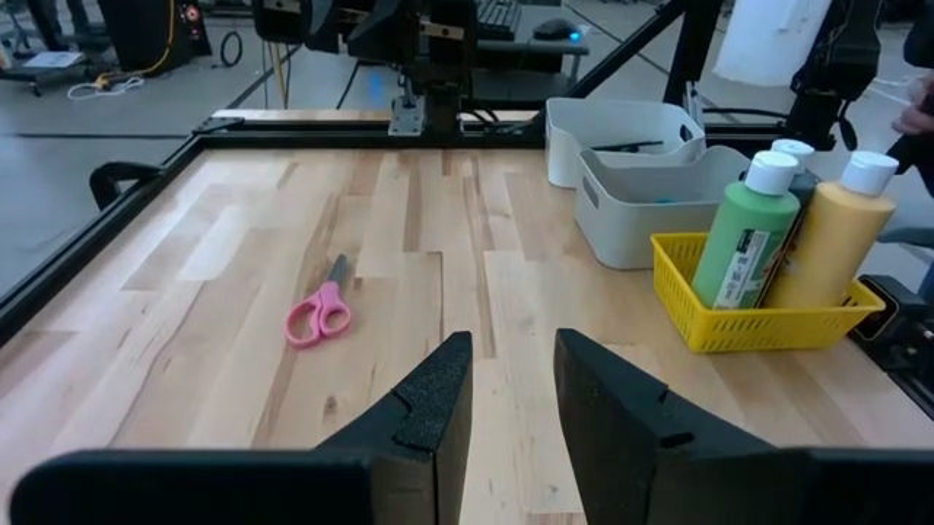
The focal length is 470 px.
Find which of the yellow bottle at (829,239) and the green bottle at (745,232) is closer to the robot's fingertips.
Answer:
green bottle
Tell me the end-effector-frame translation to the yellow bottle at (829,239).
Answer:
right: 0.252 m, down: 0.043 m, forward: 0.235 m
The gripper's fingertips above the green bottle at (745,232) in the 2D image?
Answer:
no
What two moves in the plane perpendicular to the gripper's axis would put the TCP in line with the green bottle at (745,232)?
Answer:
right: 0.183 m, down: 0.035 m
